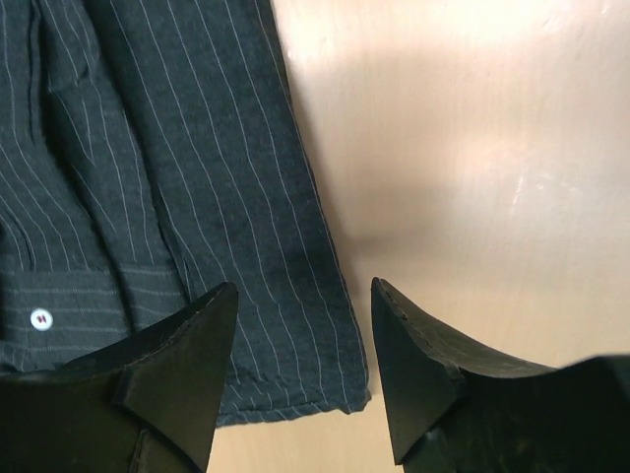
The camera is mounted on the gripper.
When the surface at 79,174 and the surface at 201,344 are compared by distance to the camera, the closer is the surface at 201,344.
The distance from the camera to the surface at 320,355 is 17.0 cm.
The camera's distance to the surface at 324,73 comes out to 14.1 cm.
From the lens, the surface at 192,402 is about 9.6 cm away.
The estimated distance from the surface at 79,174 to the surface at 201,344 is 9.5 cm.
